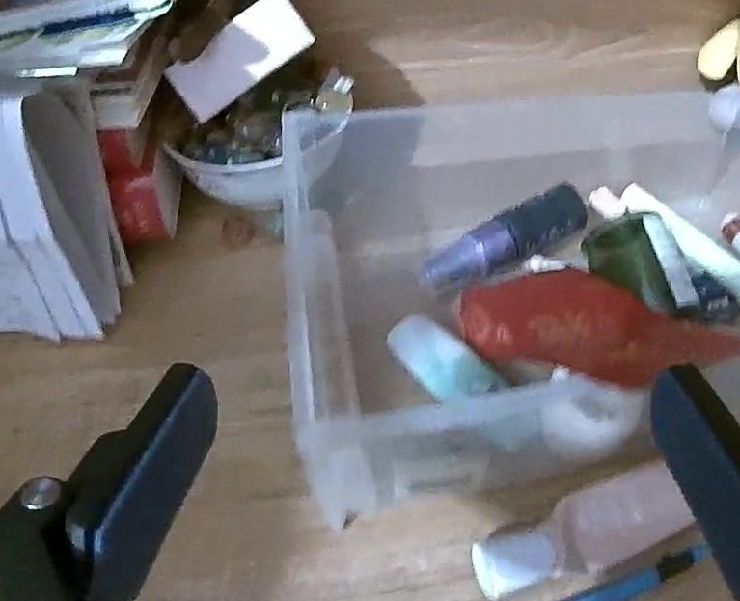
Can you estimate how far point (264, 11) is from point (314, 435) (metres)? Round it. 0.21 metres
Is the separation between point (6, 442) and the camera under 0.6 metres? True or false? true
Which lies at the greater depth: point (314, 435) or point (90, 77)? point (90, 77)
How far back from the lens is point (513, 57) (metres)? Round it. 0.37 metres
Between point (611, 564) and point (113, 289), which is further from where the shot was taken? point (113, 289)
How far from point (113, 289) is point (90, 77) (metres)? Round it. 0.11 metres
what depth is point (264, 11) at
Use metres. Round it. 0.26 metres
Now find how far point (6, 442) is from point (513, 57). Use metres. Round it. 0.38 metres
